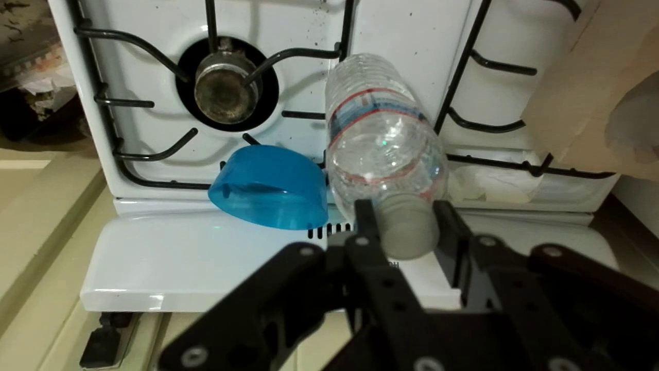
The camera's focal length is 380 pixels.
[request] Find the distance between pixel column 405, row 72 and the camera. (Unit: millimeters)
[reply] 361 mm
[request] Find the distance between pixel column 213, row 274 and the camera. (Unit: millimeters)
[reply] 393 mm
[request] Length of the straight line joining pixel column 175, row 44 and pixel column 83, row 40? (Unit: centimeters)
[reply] 7.4 cm
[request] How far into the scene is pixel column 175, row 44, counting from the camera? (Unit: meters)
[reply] 0.351 m
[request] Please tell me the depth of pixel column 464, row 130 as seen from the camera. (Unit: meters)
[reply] 0.398 m
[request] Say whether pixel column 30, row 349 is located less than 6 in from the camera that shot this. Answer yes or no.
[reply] no
